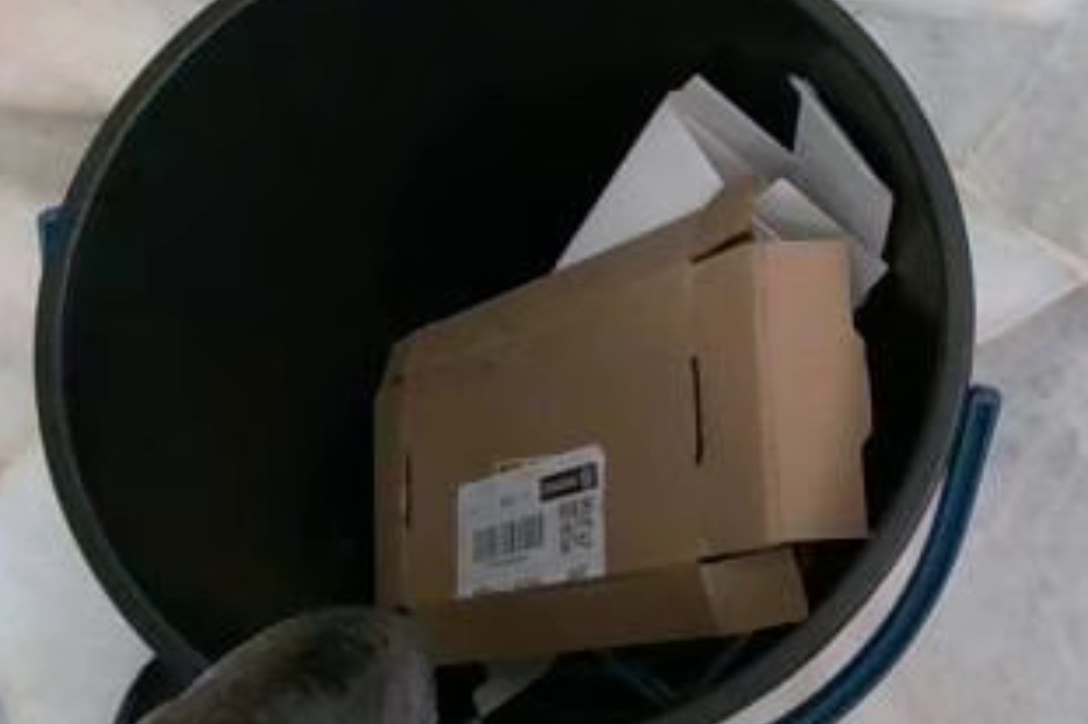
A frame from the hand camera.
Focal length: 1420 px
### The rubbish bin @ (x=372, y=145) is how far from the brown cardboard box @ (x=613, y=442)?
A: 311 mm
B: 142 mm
B

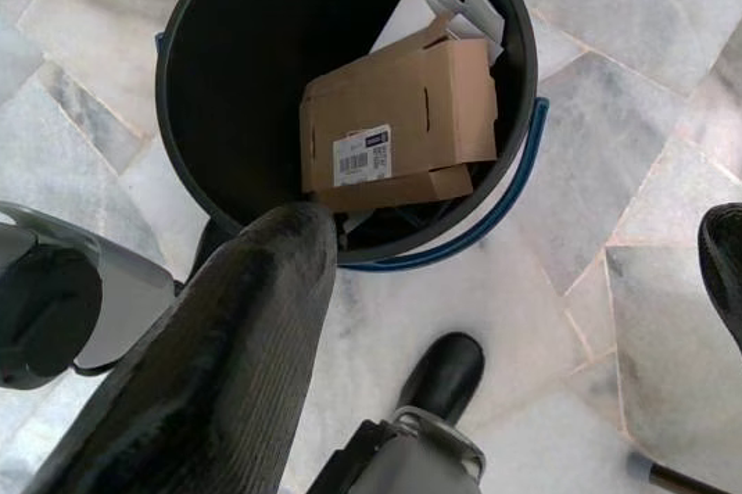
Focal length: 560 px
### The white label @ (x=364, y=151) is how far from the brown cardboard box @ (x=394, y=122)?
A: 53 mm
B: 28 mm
A

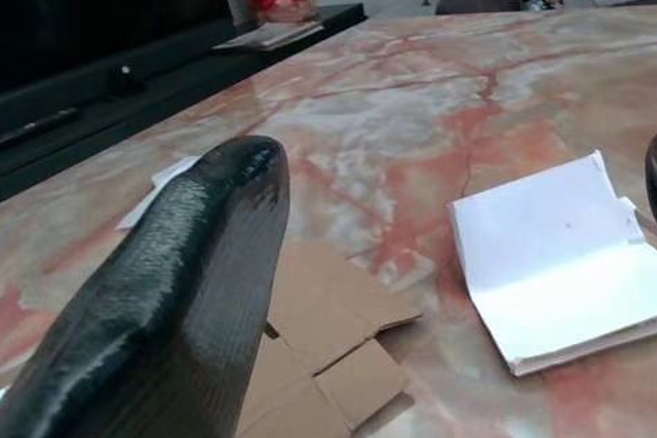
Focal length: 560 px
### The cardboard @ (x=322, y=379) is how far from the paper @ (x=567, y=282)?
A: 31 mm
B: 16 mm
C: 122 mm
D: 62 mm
C

